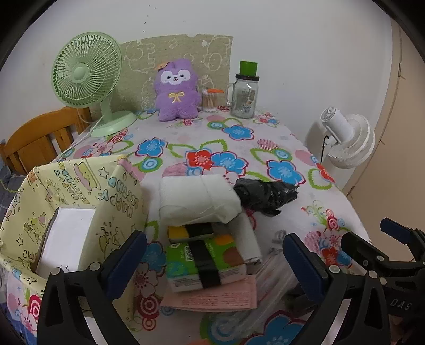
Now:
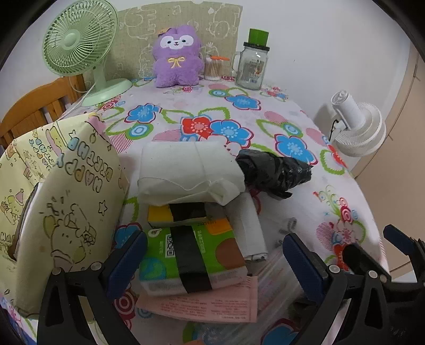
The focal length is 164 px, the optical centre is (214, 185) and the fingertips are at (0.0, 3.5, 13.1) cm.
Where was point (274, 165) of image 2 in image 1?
[264, 190]
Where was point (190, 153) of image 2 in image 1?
[199, 185]
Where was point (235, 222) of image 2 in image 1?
[236, 236]
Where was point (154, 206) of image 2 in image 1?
[173, 226]
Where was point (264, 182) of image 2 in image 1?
[257, 204]
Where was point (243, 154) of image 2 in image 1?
[239, 183]
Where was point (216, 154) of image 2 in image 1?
[218, 185]
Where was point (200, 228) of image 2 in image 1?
[210, 241]
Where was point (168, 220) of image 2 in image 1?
[184, 237]
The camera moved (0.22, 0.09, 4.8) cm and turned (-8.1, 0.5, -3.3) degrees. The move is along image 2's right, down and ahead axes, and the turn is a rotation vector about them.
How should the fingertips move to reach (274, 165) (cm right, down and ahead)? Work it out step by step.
Same point in image 1: (264, 190)
Lens distortion: too large to triangulate
Depth by eye ≈ 17.1 cm
Right of the camera ≈ 6.7 cm
Down from the camera ≈ -2.1 cm
From the fingertips = (right, down, depth) − fingertips = (6.7, -2.1, 17.1) − (0.0, 3.5, 13.1) = (6.7, -5.6, 4.0) cm
Is that point where the fingertips would close? no
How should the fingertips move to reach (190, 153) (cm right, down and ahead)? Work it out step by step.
Same point in image 1: (199, 185)
Lens distortion: small
Corrected for the turn = (199, 185) rotated by (8.1, -0.5, 3.3) degrees = (198, 161)
Shift in x = 198 − 190 = 8 px, too small to triangulate
Depth by eye ≈ 14.4 cm
Right of the camera = (x − centre x) × depth ÷ focal length = (190 − 214) × 14.4 ÷ 164 = -2.1 cm
Down from the camera = (y − centre y) × depth ÷ focal length = (153 − 185) × 14.4 ÷ 164 = -2.8 cm
From the fingertips = (right, down, depth) − fingertips = (-2.1, -2.8, 14.4) − (0.0, 3.5, 13.1) = (-2.1, -6.3, 1.3) cm
Is that point where the fingertips would close? no
